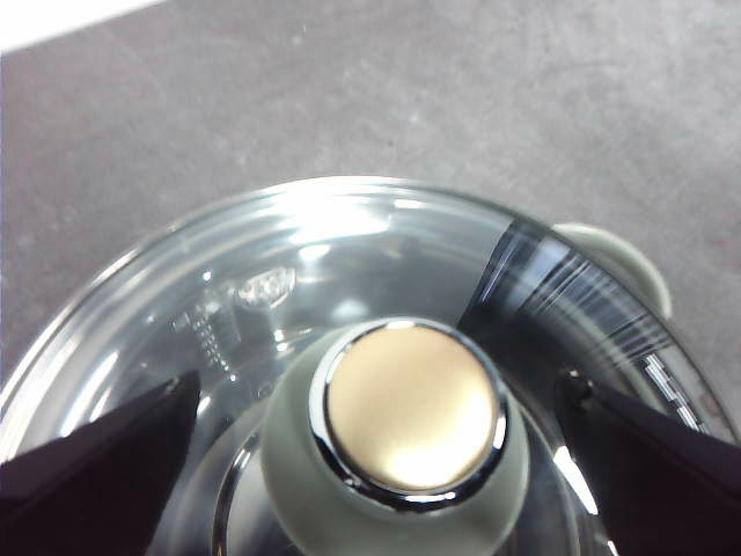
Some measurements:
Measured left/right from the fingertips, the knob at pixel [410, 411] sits 0.007 m right.
